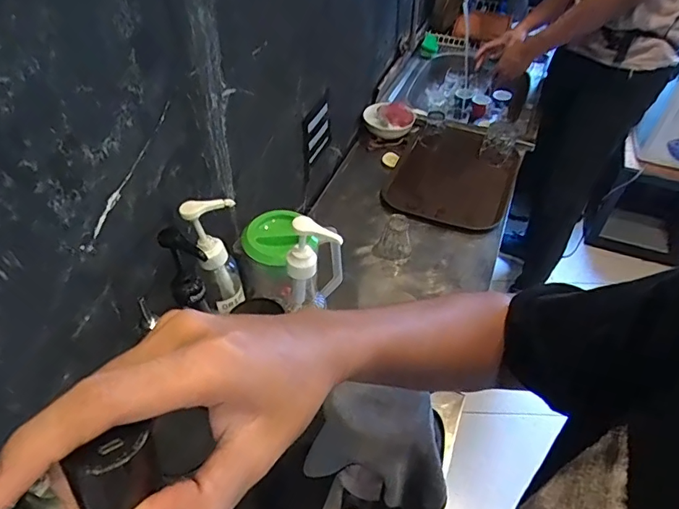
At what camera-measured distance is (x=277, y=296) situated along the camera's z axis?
82.6 cm

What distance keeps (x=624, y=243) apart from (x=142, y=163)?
2252 mm

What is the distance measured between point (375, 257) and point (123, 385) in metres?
0.917

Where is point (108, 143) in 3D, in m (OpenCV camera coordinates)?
(-0.251, -0.121, 0.513)

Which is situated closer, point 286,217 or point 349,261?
point 286,217

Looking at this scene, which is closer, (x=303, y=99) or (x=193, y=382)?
(x=193, y=382)

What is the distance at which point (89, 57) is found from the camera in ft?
1.504

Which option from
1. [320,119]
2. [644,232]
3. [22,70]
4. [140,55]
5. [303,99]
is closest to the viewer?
[22,70]

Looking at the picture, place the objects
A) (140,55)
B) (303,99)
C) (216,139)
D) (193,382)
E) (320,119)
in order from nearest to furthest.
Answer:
(193,382) → (140,55) → (216,139) → (303,99) → (320,119)

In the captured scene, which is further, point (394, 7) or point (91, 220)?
point (394, 7)

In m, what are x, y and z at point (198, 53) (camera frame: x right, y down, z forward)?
(-0.182, -0.260, 0.609)

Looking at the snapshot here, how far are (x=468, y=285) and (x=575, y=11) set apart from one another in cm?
66.4

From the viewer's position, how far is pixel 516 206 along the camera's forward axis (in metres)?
2.213

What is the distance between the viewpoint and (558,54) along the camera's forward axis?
130.3 cm

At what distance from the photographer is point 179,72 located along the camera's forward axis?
0.586 m

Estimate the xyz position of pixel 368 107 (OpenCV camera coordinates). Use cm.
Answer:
(8.3, -41.5, 133.5)

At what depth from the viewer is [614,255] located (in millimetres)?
2160

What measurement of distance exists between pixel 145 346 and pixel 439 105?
1548 mm

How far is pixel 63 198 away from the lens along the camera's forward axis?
480 millimetres

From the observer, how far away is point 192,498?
0.612 ft

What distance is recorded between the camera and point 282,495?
28.34 inches

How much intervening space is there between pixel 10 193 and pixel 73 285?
5.25 inches

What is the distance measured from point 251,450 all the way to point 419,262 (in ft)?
2.851
